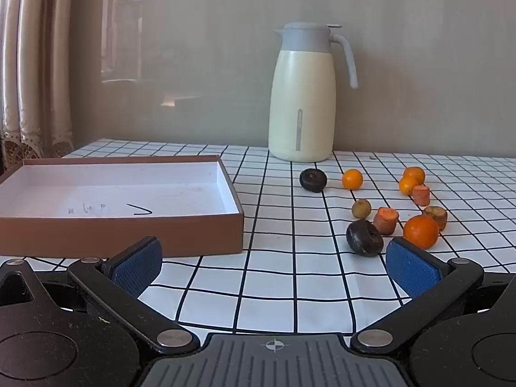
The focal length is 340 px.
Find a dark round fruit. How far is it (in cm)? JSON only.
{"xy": [365, 240], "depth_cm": 33.8}
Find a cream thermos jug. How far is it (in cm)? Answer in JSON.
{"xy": [304, 79], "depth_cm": 63.0}
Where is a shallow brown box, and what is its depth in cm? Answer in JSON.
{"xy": [81, 207], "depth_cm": 40.3}
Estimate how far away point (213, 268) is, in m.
0.315
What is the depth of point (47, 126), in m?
0.712
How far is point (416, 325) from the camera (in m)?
0.064
